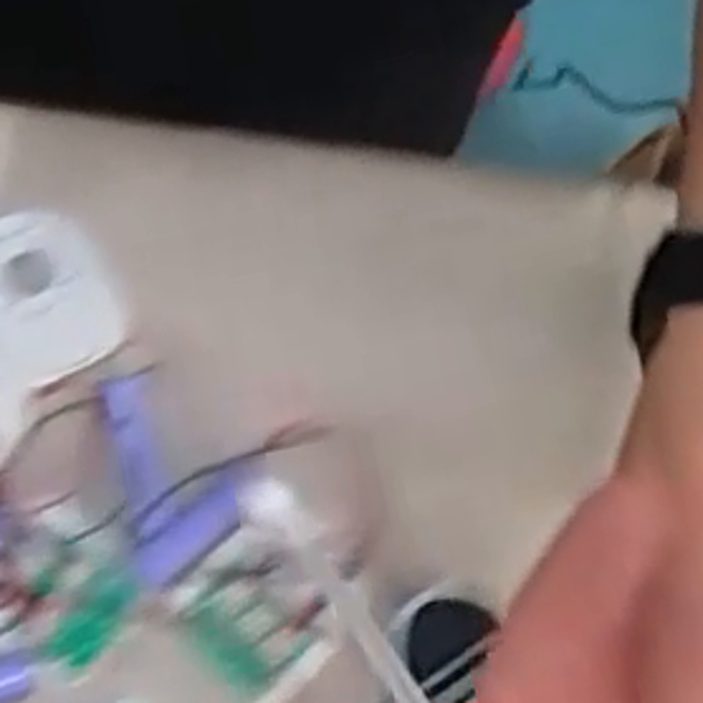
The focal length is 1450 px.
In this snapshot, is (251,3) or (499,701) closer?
(499,701)

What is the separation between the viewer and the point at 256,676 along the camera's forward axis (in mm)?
462

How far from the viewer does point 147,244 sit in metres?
0.480

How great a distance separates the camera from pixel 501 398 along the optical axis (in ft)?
1.569

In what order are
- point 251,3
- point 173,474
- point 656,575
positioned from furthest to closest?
point 251,3 > point 173,474 > point 656,575

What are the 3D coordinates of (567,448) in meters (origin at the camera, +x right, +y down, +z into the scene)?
(0.069, 0.030, 0.472)

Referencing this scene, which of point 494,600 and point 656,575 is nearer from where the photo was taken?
point 656,575

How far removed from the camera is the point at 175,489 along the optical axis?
0.457 metres

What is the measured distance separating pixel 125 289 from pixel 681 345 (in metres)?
0.202

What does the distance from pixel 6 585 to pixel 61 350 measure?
75 mm

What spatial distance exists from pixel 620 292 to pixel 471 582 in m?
0.106

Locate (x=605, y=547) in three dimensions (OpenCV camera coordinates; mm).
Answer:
(55, 42, 326)

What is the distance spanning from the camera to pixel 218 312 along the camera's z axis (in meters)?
0.481

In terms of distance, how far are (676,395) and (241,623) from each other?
0.181m

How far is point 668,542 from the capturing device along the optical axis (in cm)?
31.5

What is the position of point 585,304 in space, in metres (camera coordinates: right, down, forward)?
(0.076, -0.016, 0.481)

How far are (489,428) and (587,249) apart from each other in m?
0.068

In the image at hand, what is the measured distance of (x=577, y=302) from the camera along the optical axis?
18.94 inches

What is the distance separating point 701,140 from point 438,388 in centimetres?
14.0

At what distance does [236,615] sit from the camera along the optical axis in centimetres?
46.3

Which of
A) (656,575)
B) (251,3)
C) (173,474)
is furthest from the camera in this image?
(251,3)

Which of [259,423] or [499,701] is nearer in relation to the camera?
[499,701]

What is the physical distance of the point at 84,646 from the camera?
1.544 ft
